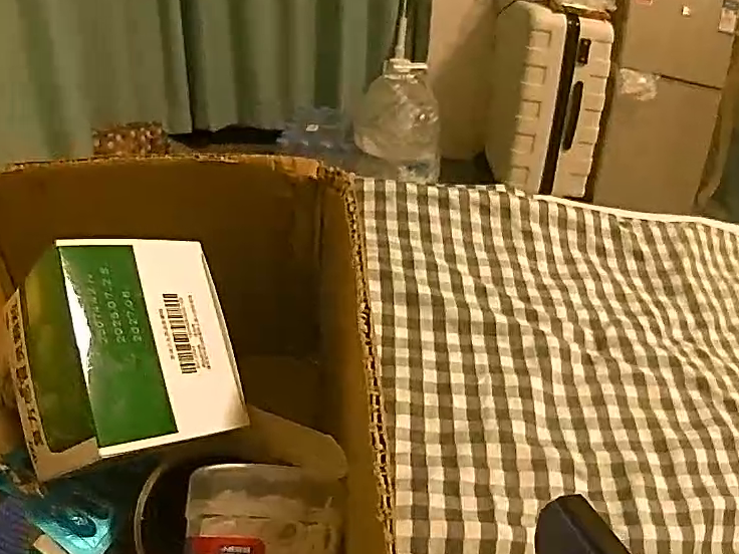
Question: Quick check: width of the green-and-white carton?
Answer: 9.7 centimeters

